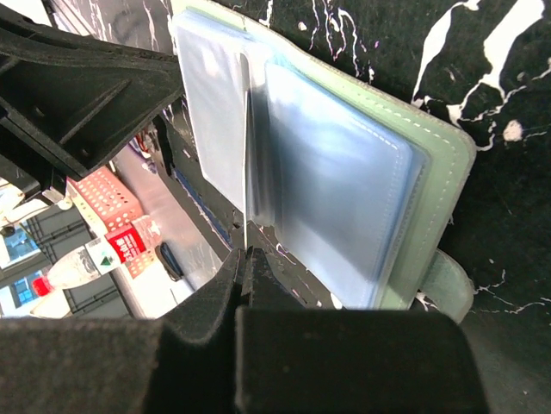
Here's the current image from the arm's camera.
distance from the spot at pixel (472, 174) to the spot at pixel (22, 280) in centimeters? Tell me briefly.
About 325.3 cm, straight-line.

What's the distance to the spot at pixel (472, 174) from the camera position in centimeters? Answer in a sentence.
It's roughly 9.5 cm from the lens.

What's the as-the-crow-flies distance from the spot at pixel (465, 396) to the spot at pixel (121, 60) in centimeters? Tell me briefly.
Approximately 19.9 cm.

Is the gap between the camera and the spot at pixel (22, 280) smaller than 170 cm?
no

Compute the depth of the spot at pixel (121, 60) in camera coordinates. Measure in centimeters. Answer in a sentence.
The depth is 18.3 cm.

